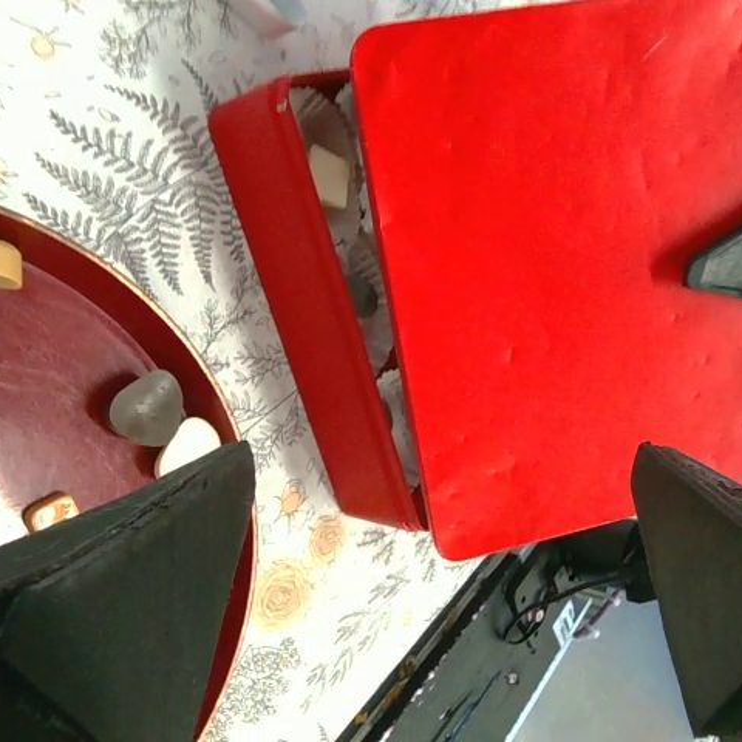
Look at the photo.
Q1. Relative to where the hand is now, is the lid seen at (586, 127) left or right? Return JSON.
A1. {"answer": "right"}

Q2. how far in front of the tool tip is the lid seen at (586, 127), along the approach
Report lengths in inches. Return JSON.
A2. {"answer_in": 7.1}

